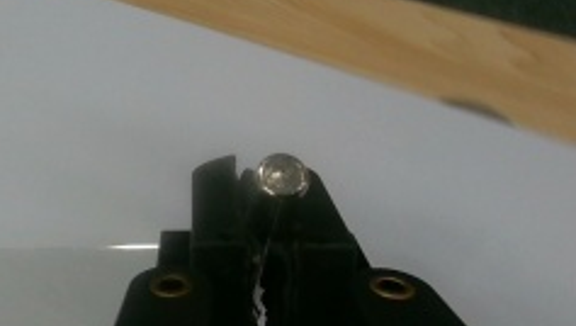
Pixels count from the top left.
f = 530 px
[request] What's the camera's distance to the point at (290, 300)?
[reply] 8.0 centimetres
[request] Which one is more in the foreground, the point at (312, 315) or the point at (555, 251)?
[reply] the point at (312, 315)
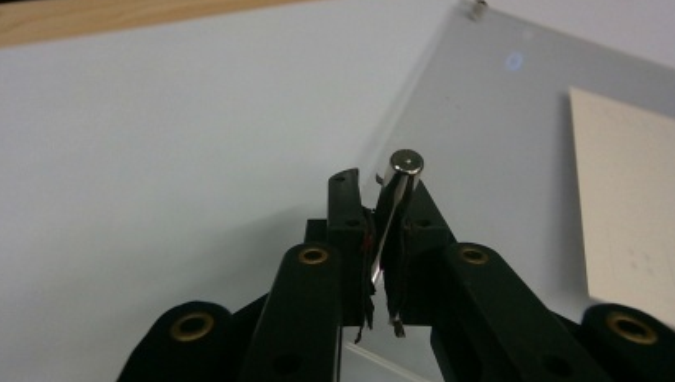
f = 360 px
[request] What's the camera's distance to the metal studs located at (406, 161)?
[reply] 8.2 centimetres
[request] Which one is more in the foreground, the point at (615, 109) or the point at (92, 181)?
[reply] the point at (92, 181)
